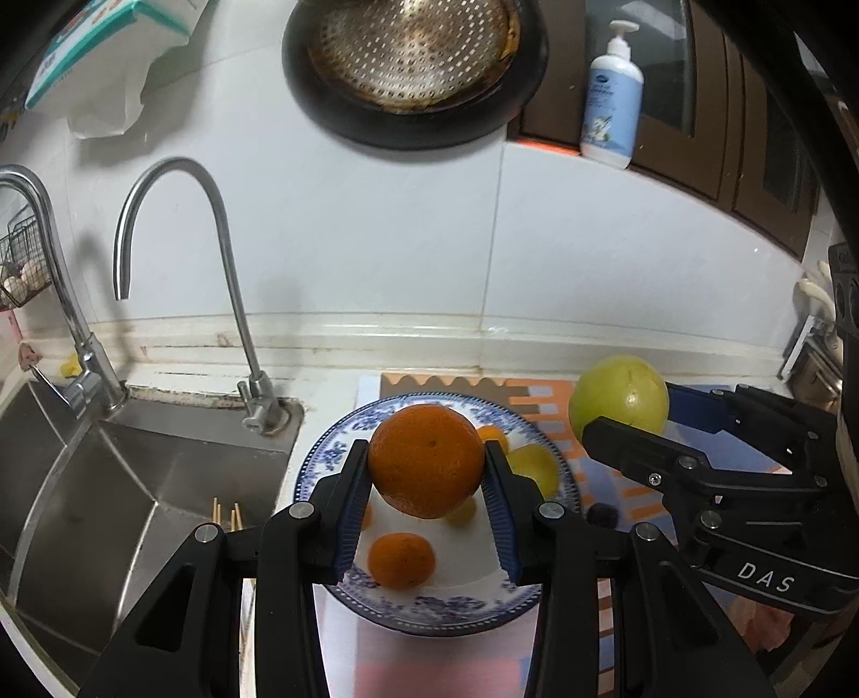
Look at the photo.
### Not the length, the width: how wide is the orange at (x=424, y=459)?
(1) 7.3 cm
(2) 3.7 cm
2

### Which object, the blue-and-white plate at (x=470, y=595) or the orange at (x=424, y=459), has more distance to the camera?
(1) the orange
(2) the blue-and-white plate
2

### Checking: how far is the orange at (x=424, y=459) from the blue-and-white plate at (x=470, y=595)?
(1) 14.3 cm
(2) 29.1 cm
1

